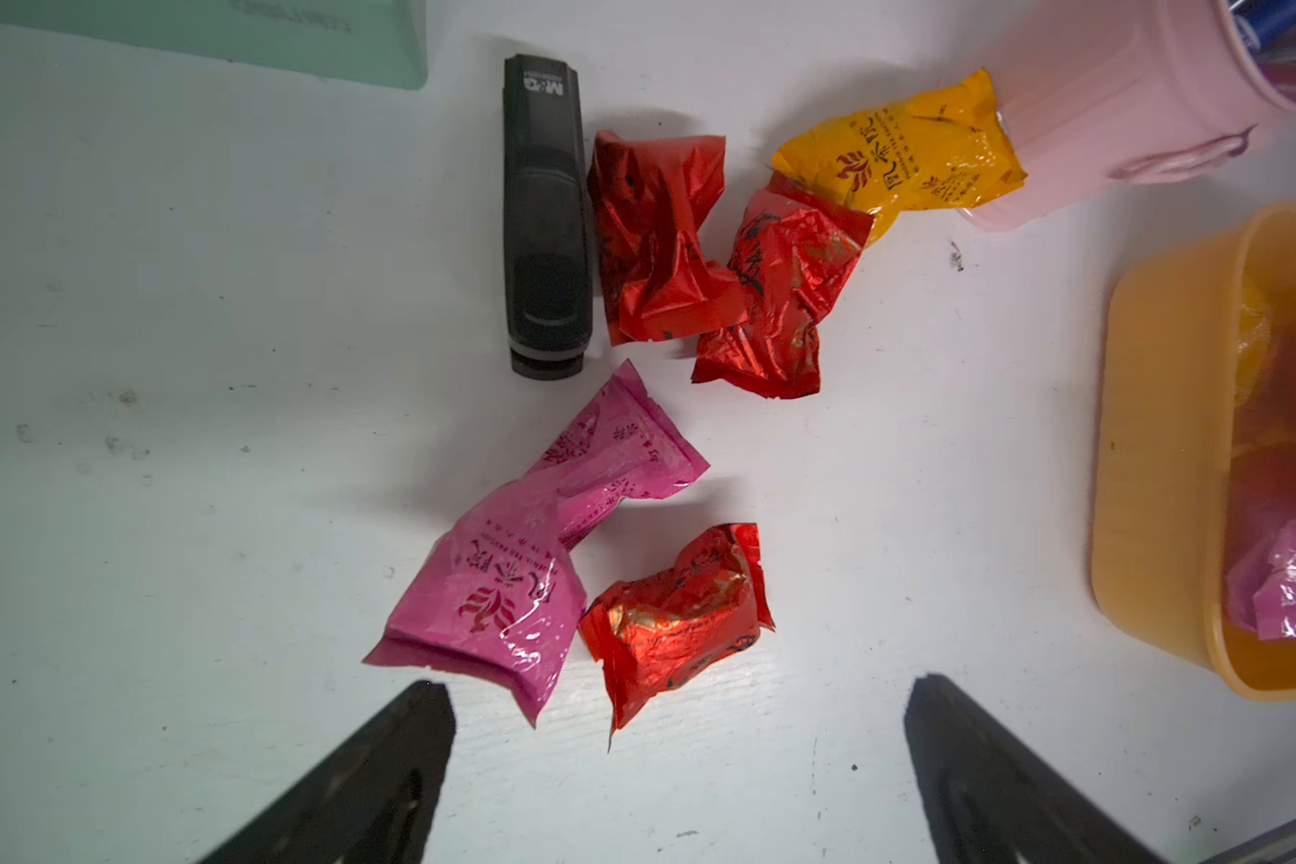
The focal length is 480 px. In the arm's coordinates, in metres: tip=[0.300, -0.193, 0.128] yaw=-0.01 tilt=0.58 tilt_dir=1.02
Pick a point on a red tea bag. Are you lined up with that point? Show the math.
Red tea bag: pixel (669, 622)
Spot straight below the gripper: (597, 556)
Offset right in the image: about 0.019 m
Offset up in the image: about -0.013 m
Image right, in the arm's axes = (cos(yaw), sin(yaw)) = (cos(-0.01), sin(-0.01)) = (1.000, -0.010)
Image up, in the arm's axes = (-sin(yaw), cos(yaw)) = (0.010, 1.000)
Move = offset right * image right + offset up * image up = 0.019 * (1.000, -0.010) + (-0.013) * (0.010, 1.000) = (0.019, -0.013) m
Goal = tip + move = (0.300, -0.193) + (0.019, -0.013) = (0.319, -0.206) m
Distance to move = sqrt(0.019^2 + (-0.013)^2) = 0.023 m
Lined up (within 0.02 m)? 0.023 >= 0.02, so no
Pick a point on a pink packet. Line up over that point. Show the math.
Pink packet: pixel (492, 607)
Spot straight below the gripper: (597, 556)
Offset right in the image: about -0.039 m
Offset up in the image: about 0.002 m
Image right, in the arm's axes = (cos(yaw), sin(yaw)) = (cos(-0.01), sin(-0.01)) = (1.000, -0.010)
Image up, in the arm's axes = (-sin(yaw), cos(yaw)) = (0.010, 1.000)
Move = offset right * image right + offset up * image up = -0.039 * (1.000, -0.010) + 0.002 * (0.010, 1.000) = (-0.039, 0.002) m
Goal = tip + move = (0.300, -0.193) + (-0.039, 0.002) = (0.261, -0.191) m
Distance to move = sqrt((-0.039)^2 + 0.002^2) = 0.039 m
Lined up already (within 0.02 m)? 0.039 >= 0.02, so no
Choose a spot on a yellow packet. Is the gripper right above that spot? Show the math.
Yellow packet: pixel (924, 151)
Spot straight below the gripper: (597, 556)
Offset right in the image: about 0.130 m
Offset up in the image: about 0.160 m
Image right, in the arm's axes = (cos(yaw), sin(yaw)) = (cos(-0.01), sin(-0.01)) = (1.000, -0.010)
Image up, in the arm's axes = (-sin(yaw), cos(yaw)) = (0.010, 1.000)
Move = offset right * image right + offset up * image up = 0.130 * (1.000, -0.010) + 0.160 * (0.010, 1.000) = (0.132, 0.159) m
Goal = tip + move = (0.300, -0.193) + (0.132, 0.159) = (0.432, -0.034) m
Distance to move = sqrt(0.132^2 + 0.159^2) = 0.207 m
Lined up (within 0.02 m)? 0.207 >= 0.02, so no
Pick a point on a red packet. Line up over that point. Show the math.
Red packet: pixel (674, 295)
Spot straight below the gripper: (597, 556)
Offset right in the image: about 0.023 m
Offset up in the image: about 0.097 m
Image right, in the arm's axes = (cos(yaw), sin(yaw)) = (cos(-0.01), sin(-0.01)) = (1.000, -0.010)
Image up, in the arm's axes = (-sin(yaw), cos(yaw)) = (0.010, 1.000)
Move = offset right * image right + offset up * image up = 0.023 * (1.000, -0.010) + 0.097 * (0.010, 1.000) = (0.024, 0.097) m
Goal = tip + move = (0.300, -0.193) + (0.024, 0.097) = (0.324, -0.096) m
Distance to move = sqrt(0.024^2 + 0.097^2) = 0.100 m
Lined up already (within 0.02 m)? 0.100 >= 0.02, so no
